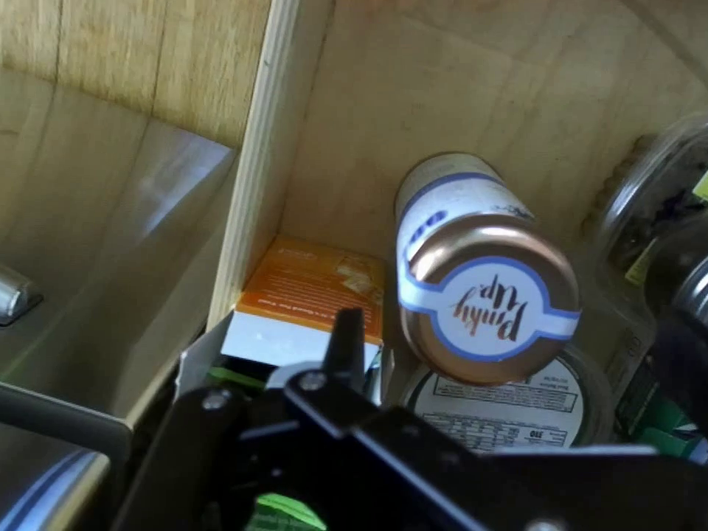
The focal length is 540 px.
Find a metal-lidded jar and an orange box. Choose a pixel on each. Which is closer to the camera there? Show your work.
Metal-lidded jar: at (487, 282), depth ≈ 18.8 cm
Orange box: at (313, 279), depth ≈ 27.9 cm
Comparison: 18.8 < 27.9
Closer: metal-lidded jar
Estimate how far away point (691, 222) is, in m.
0.252
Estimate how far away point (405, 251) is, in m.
0.210
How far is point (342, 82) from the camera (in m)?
0.295
